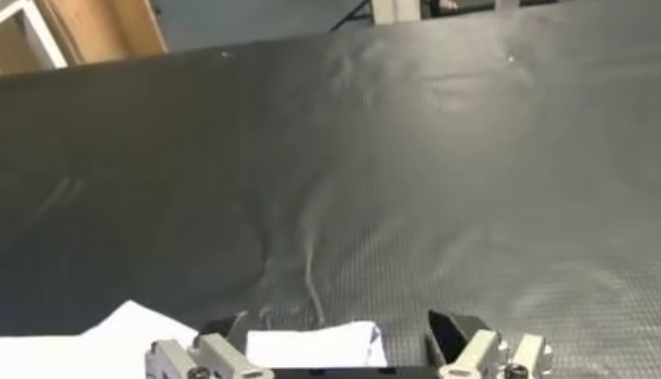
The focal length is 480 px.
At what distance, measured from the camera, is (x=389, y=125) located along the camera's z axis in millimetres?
374

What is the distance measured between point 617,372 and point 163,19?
335.1 centimetres

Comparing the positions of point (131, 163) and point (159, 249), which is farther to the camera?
point (131, 163)

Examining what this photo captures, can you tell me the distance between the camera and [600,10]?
0.452 m

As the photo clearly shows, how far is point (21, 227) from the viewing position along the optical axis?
13.94 inches

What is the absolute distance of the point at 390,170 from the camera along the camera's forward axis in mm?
333

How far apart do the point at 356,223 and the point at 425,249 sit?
47 mm

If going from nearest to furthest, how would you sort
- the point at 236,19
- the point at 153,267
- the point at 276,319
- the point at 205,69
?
the point at 276,319 → the point at 153,267 → the point at 205,69 → the point at 236,19

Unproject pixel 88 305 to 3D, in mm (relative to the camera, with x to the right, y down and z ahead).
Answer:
(-147, 70, 284)

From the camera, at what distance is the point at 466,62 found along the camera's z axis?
0.424m

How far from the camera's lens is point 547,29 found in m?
0.441

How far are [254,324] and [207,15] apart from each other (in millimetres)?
3095

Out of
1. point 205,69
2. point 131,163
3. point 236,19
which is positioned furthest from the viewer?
point 236,19

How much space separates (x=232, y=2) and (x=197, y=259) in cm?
312.8

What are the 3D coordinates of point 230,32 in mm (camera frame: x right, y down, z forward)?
(-563, -879, 2729)

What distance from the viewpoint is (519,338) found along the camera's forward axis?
0.224 meters

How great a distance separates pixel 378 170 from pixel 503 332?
14.3cm

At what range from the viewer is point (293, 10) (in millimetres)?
2810

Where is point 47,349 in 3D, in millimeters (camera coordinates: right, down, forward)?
(-154, 87, 253)

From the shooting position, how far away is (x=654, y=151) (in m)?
0.304

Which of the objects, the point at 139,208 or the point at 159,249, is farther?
the point at 139,208

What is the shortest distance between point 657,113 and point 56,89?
567 millimetres

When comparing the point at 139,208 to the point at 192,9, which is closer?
the point at 139,208
